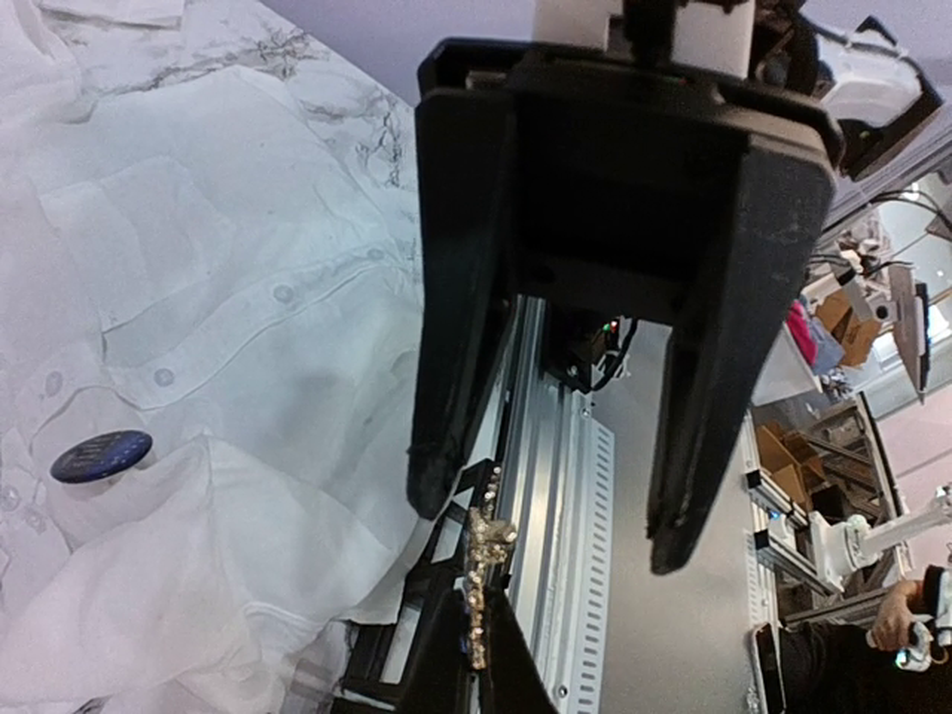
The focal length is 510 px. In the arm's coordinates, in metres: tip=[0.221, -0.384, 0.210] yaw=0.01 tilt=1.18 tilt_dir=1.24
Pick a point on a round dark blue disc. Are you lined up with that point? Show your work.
Round dark blue disc: at (107, 454)
Going straight down, the gripper lands at: (258, 626)
Error right in the picture ≈ -0.080 m
Error up in the picture ≈ 0.045 m
Picture right, in the arm's axes = (cos(yaw), sin(yaw)) = (cos(0.01), sin(0.01)) = (1.000, 0.010)
Picture up, in the arm's axes = (-sin(yaw), cos(yaw)) = (-0.010, 1.000)
Move = error right × picture right + error up × picture up = -0.080 × (1.000, 0.010) + 0.045 × (-0.010, 1.000) = (-0.080, 0.044) m
Target = tip + move = (0.221, -0.384) + (-0.080, 0.044) = (0.141, -0.340) m
Length of the move = √((-0.080)² + 0.044²) = 0.091 m
Lined up (within 0.02 m)? 0.091 ≥ 0.02, so no
